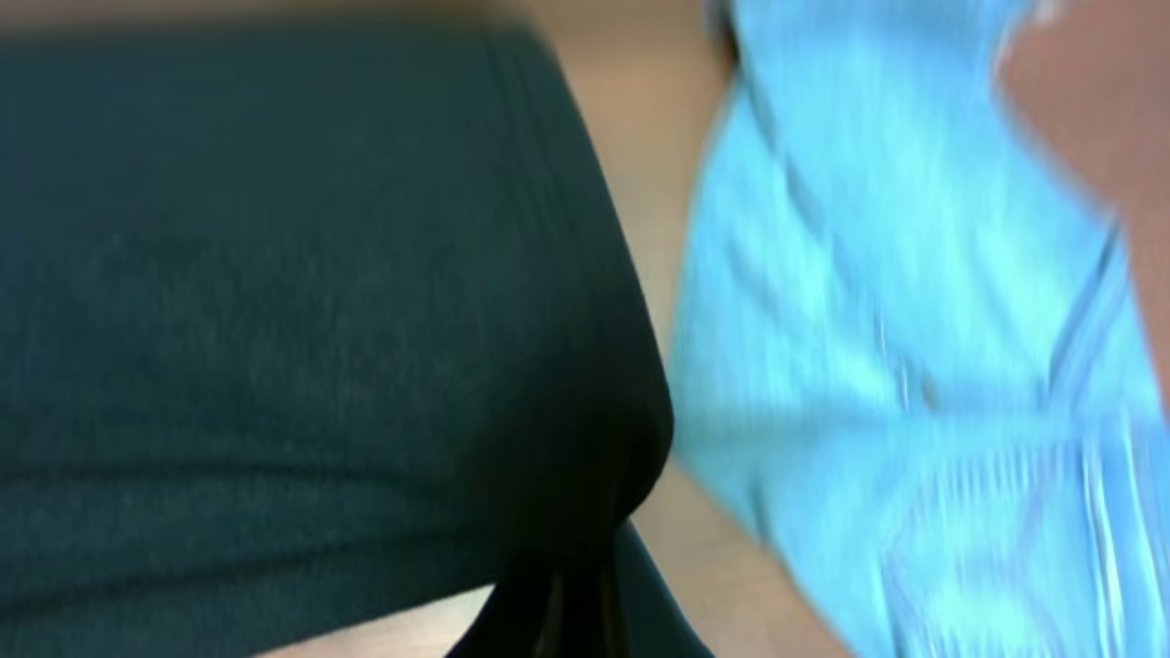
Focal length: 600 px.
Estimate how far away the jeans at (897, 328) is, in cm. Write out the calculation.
Actual size ≈ 30.9 cm
Edge pixels: (675, 328), (1141, 328)
Size in pixels = 1141 - 675 = 466 px
Depth = focal length · actual size / size in pixels = 600 · 30.9 / 466 = 39.8 cm
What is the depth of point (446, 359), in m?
0.34
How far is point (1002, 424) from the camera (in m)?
0.37
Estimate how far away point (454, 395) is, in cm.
33.4
